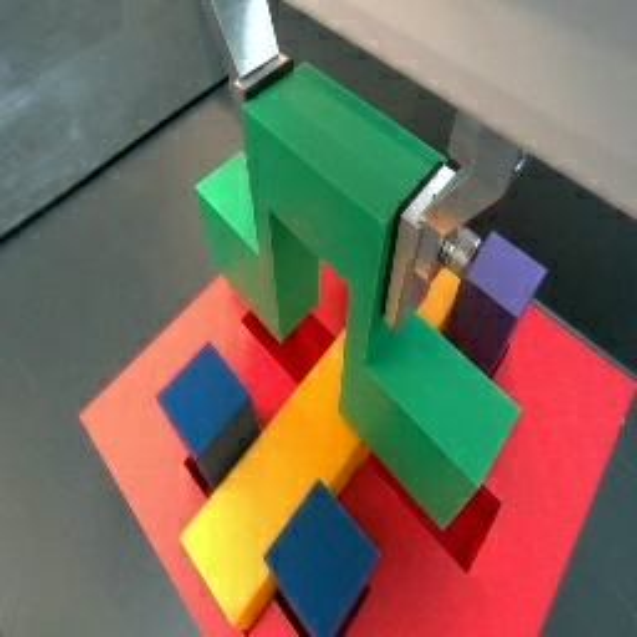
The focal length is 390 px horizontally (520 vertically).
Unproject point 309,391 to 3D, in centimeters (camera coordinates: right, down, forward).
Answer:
(-0.1, 2.8, 19.5)

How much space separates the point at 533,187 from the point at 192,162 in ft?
1.037

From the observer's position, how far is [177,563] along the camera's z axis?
0.189 m

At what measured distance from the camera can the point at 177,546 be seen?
192 mm

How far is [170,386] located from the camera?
169 millimetres

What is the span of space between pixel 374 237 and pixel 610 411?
0.626ft

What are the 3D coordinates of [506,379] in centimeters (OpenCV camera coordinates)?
(11.4, 2.7, 22.5)

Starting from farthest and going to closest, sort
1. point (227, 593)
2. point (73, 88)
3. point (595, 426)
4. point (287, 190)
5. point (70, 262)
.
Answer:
point (73, 88)
point (70, 262)
point (595, 426)
point (227, 593)
point (287, 190)

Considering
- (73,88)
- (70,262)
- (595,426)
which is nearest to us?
(595,426)

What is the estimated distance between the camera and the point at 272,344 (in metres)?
0.276

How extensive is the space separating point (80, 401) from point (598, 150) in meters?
0.322

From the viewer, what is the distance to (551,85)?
0.204 feet

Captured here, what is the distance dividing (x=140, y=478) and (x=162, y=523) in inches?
0.93

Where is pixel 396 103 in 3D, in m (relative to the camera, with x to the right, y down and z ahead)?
(0.090, -0.171, 0.409)

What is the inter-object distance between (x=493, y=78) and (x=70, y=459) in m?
0.304

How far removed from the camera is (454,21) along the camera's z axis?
0.069 meters

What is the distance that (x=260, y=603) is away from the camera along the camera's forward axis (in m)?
0.170

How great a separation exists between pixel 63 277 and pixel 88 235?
0.040 metres

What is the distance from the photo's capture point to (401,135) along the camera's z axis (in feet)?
0.398

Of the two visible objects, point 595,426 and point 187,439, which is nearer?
point 187,439

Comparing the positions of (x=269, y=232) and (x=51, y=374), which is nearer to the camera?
(x=269, y=232)

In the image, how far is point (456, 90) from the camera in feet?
0.242

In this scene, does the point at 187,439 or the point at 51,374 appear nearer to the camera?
the point at 187,439
